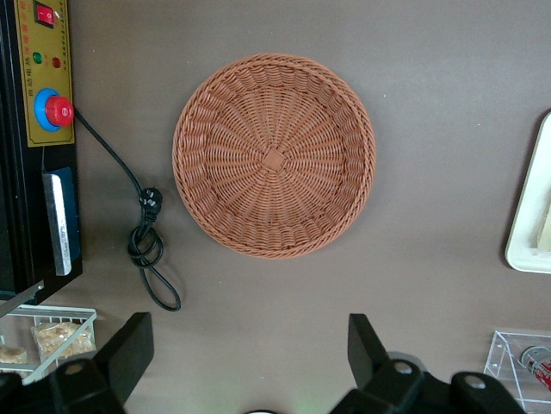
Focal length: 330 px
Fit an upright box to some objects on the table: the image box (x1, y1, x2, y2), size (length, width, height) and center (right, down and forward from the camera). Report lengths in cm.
1. round wicker basket: [173, 54, 375, 258], [28.3, 28.1, 5.8], [-0.3, -6.9, 50.5] cm

